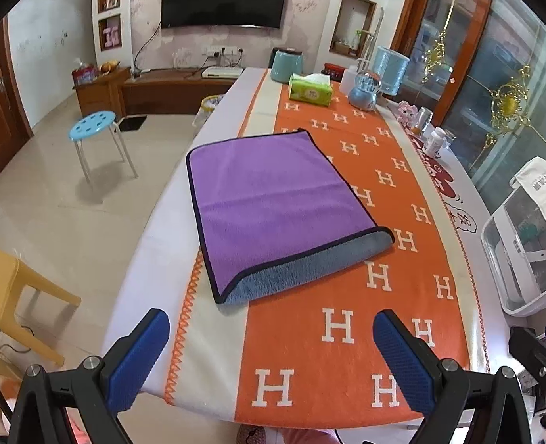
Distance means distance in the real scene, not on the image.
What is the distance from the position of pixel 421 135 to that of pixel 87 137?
155.9cm

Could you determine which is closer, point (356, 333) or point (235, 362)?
point (235, 362)

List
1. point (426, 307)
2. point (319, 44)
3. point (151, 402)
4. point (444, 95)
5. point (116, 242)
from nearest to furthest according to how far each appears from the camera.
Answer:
point (426, 307) < point (151, 402) < point (444, 95) < point (116, 242) < point (319, 44)

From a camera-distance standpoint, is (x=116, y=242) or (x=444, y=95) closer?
(x=444, y=95)

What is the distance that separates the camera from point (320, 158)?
51.1cm

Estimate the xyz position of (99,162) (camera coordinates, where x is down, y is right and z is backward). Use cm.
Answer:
(-49.0, -133.5, -151.0)

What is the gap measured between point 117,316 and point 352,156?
562 mm

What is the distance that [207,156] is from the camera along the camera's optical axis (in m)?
0.459

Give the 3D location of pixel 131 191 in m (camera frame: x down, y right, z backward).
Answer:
(-0.209, -0.902, -1.366)

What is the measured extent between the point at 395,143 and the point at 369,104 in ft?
0.673

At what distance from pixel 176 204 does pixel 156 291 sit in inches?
6.01

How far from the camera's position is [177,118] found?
78.44 inches

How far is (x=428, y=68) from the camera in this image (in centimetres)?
98.7

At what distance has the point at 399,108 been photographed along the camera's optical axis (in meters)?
0.779

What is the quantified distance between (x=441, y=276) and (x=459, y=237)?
0.157 m

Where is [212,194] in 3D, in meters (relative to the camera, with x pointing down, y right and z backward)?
(-0.046, -0.099, -0.395)

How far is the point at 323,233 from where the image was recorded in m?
0.378

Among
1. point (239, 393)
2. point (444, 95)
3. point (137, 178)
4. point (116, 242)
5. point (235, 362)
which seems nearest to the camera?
point (239, 393)

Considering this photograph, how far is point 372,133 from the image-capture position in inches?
26.04

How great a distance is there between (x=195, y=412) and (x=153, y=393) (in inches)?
2.10

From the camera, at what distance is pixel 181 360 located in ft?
0.768

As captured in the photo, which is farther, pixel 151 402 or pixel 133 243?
pixel 133 243

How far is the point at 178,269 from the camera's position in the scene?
0.308 meters
